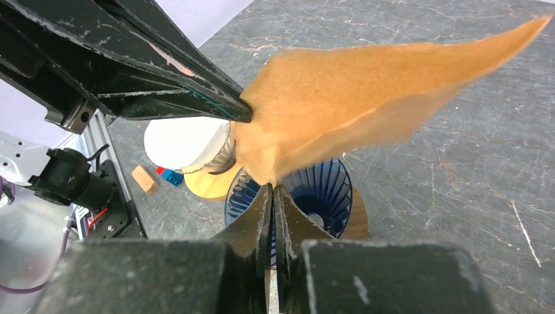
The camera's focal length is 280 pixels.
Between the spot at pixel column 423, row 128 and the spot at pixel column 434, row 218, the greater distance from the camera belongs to the spot at pixel column 423, row 128.
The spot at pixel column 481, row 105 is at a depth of 37.4cm.
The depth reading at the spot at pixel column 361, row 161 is 40.1cm.
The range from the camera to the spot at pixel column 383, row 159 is 39.0cm.
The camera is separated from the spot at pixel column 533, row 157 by 32.3cm.
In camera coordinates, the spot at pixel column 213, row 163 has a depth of 32.3cm.
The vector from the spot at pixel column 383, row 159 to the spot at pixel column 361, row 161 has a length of 3.0cm.
